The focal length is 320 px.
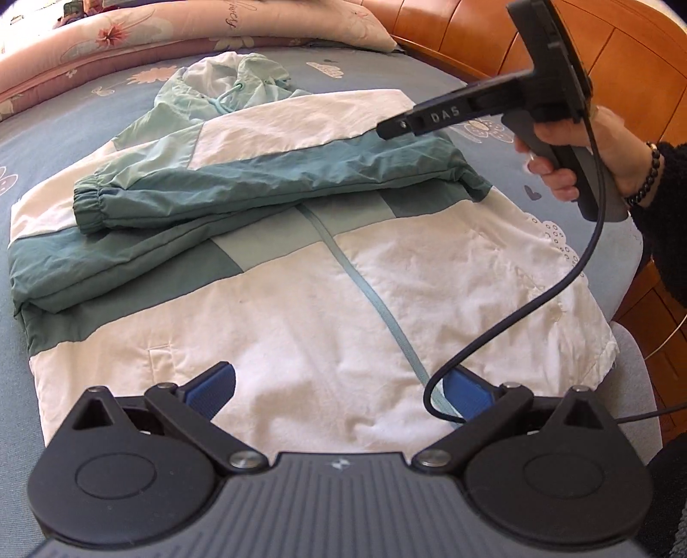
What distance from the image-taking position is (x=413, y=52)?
0.931 metres

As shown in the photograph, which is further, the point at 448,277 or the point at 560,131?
the point at 448,277

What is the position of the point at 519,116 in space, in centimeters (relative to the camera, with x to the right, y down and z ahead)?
(13.0, -12.7, 18.1)

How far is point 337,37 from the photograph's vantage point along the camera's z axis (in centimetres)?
78.4

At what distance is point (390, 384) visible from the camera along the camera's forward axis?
20.5 centimetres

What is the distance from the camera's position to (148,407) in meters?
0.079

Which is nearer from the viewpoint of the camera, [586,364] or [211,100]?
[586,364]

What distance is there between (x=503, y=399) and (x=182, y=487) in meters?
0.086

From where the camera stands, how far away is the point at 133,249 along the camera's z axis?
199 mm

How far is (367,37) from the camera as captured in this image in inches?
32.03

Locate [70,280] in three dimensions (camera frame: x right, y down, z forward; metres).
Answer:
(-0.190, -0.007, 0.165)

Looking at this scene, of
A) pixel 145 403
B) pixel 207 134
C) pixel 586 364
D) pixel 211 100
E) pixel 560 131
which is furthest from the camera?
pixel 211 100

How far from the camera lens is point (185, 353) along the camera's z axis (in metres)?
0.188

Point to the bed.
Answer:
(64,142)

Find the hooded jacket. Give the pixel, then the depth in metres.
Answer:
(326, 266), 0.252 metres

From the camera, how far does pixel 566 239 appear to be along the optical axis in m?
0.382

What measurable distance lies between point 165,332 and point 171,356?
0.019 metres

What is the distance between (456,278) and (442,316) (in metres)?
0.050

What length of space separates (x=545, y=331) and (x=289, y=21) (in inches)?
38.52
